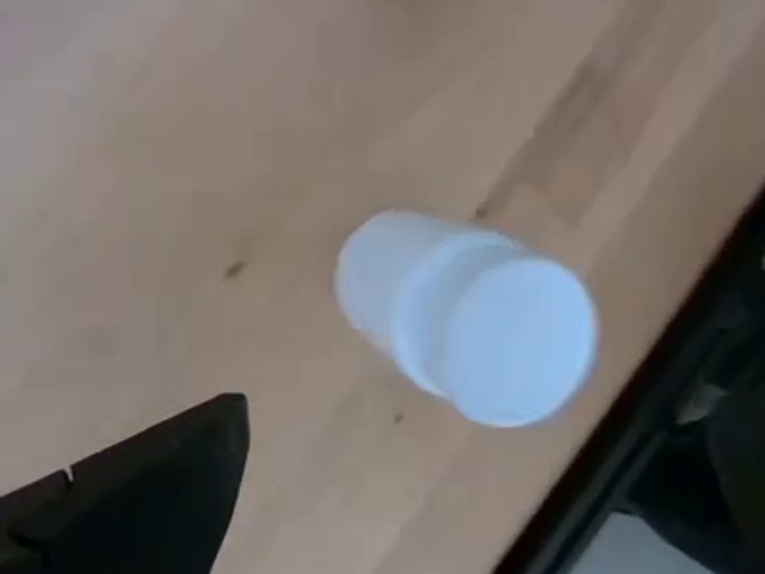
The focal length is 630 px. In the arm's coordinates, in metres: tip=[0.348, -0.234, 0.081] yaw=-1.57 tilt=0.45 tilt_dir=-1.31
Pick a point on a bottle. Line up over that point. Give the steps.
Bottle: at (470, 319)
Going straight down, the gripper lands at: (317, 318)
Error right in the image ≈ 0.008 m
Error up in the image ≈ 0.015 m
Image right, in the arm's axes = (cos(yaw), sin(yaw)) = (cos(-1.57), sin(-1.57)) = (0.001, -1.000)
Image up, in the arm's axes = (-sin(yaw), cos(yaw)) = (1.000, 0.001)
Move = error right · image right + error up · image up = 0.008 · (0.001, -1.000) + 0.015 · (1.000, 0.001) = (0.015, -0.008) m
Target = tip + move = (0.348, -0.234) + (0.015, -0.008) = (0.363, -0.242) m
Distance to move = √(0.015² + (-0.008)²) = 0.017 m
Lined up already (within 0.02 m)? 0.017 < 0.02, so yes
